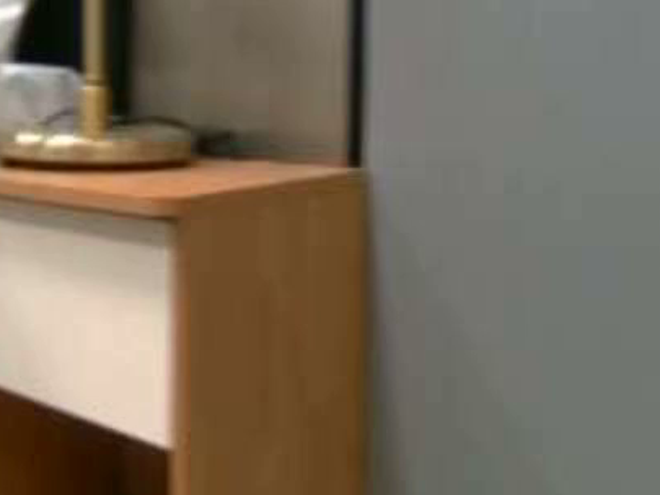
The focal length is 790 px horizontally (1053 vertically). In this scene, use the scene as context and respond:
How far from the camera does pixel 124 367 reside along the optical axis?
686 millimetres

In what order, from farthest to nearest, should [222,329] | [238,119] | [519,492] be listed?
[238,119], [519,492], [222,329]

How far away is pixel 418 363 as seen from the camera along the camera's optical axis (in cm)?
87.9

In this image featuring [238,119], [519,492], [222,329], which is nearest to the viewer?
[222,329]

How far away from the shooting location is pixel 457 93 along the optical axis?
32.58 inches

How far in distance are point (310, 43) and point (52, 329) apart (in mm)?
386

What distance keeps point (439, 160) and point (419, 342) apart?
0.15 metres

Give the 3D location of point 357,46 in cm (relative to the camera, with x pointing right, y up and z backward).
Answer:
(2.8, 16.8, -89.2)

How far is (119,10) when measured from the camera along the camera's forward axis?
1.09 meters

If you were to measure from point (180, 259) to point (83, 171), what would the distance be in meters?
0.21

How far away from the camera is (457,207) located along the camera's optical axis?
0.84 meters

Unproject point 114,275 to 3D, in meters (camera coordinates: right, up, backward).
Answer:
(-0.188, -0.019, -0.682)

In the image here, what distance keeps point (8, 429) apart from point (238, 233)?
43.1 centimetres

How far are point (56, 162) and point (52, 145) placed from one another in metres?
0.01

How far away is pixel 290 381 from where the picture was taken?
794 mm

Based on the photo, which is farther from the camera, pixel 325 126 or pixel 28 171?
pixel 325 126

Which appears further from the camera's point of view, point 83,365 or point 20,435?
point 20,435

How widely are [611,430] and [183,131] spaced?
0.52m

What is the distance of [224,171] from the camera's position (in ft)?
2.75

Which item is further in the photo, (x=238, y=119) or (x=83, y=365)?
(x=238, y=119)

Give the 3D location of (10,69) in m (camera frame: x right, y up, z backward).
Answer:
(-0.409, 0.170, -0.983)

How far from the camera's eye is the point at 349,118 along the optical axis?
0.91 metres

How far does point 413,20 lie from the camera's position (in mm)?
851
